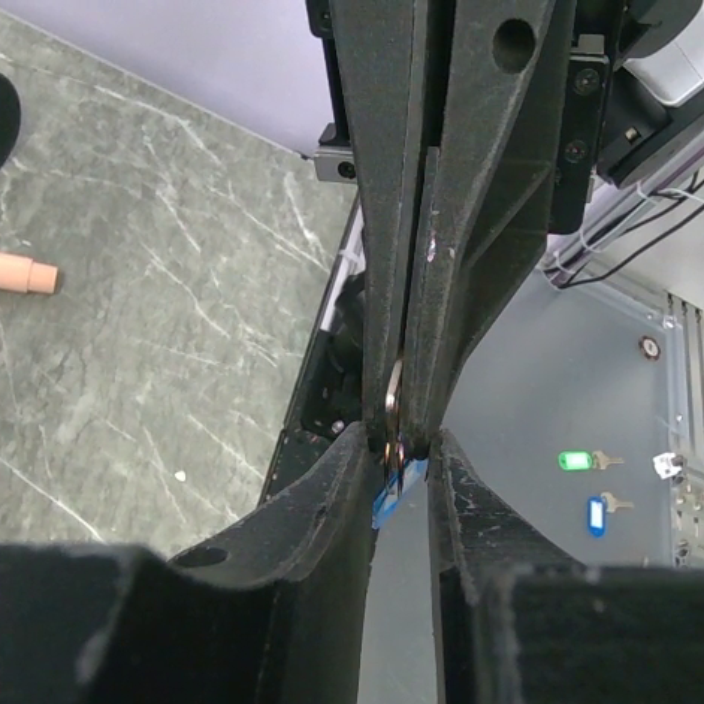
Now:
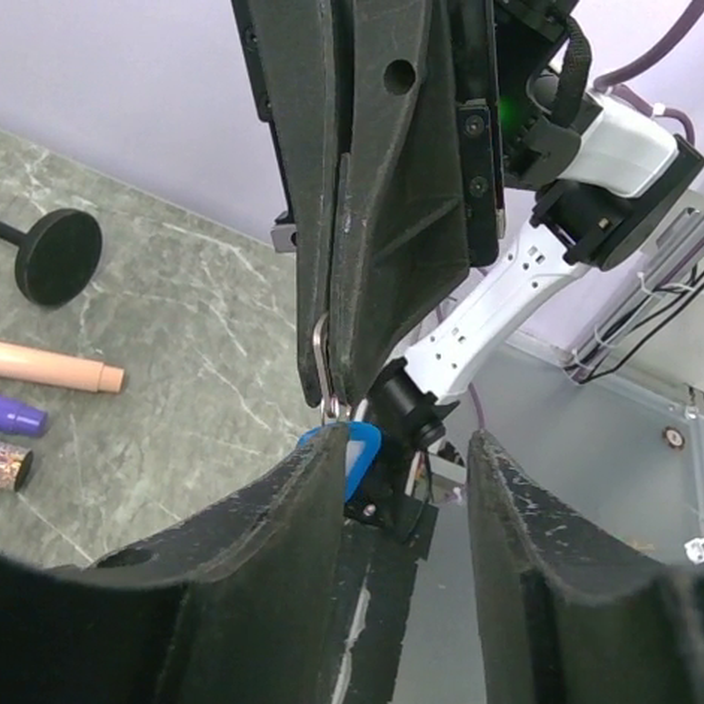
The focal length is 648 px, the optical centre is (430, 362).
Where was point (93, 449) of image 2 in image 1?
[26, 359]
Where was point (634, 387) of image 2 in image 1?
[616, 294]
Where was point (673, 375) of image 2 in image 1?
[653, 281]
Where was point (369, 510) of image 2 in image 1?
[338, 426]
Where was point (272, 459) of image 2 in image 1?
[232, 370]
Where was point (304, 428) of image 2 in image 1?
[266, 335]
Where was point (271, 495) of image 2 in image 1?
on the gripper
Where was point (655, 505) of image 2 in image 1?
[627, 418]
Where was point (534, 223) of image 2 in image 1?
hidden
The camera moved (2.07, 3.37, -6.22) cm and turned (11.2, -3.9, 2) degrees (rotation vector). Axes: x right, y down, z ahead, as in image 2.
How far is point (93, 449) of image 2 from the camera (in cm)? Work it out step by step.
In image 1: (26, 359)
Lens distortion: small
With the camera's turn undone = (26, 359) rotated by (-11.2, 3.9, -2) degrees = (80, 498)
Shift in y = 498 - 449 = 49 px
Pixels from centre = 498 - 362 = 136 px
Depth = (focal length * move down - pixels from centre * move ahead) / shift = (648 * 3.37 - 136 * (-6.22)) / 49 = (2183.76 - (-845.92)) / 49 = 3029.68 / 49 = 61.8 cm
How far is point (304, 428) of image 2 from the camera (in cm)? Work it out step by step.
In image 1: (266, 335)
Lens distortion: small
With the camera's turn undone = (266, 335) rotated by (-11.2, 3.9, -2) degrees = (312, 467)
Shift in y = 467 - 428 = 39 px
Pixels from centre = 467 - 362 = 105 px
Depth = (focal length * move down - pixels from centre * move ahead) / shift = (648 * 3.37 - 105 * (-6.22)) / 39 = (2183.76 - (-653.1)) / 39 = 2836.86 / 39 = 72.7 cm
